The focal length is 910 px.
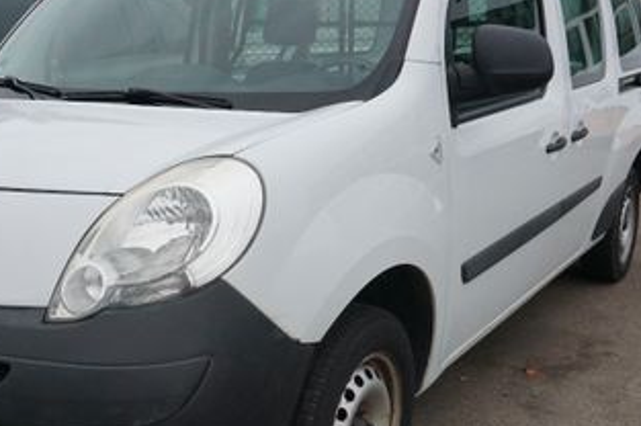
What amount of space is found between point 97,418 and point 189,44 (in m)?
1.48

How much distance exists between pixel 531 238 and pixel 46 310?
2.12m

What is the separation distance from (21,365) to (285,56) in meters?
1.32

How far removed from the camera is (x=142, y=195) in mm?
2054

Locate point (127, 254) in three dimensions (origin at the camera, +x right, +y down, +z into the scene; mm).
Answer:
(-423, 92, 1978)

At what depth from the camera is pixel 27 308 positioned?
1941 millimetres

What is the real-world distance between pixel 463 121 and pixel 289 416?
1.21 m

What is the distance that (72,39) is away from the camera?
3211 mm

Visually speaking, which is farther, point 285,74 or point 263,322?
point 285,74

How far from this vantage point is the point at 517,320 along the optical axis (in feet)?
15.3

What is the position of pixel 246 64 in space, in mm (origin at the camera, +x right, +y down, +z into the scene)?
(-227, -451, 2817)

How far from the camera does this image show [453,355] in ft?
10.1

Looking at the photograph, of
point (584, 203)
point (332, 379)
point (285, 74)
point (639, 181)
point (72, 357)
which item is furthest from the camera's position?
point (639, 181)

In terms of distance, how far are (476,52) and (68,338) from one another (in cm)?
156

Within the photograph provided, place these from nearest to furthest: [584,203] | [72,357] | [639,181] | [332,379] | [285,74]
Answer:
[72,357] < [332,379] < [285,74] < [584,203] < [639,181]

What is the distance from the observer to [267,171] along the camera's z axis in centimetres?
212

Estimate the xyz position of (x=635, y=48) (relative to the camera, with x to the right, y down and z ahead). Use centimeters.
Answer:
(172, -89, 520)

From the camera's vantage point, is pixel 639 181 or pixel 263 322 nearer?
pixel 263 322

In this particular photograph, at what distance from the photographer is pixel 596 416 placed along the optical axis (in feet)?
11.6

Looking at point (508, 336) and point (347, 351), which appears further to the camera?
point (508, 336)

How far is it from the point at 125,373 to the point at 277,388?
36 centimetres

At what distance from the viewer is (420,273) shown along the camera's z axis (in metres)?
2.66

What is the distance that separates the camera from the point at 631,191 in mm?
5328
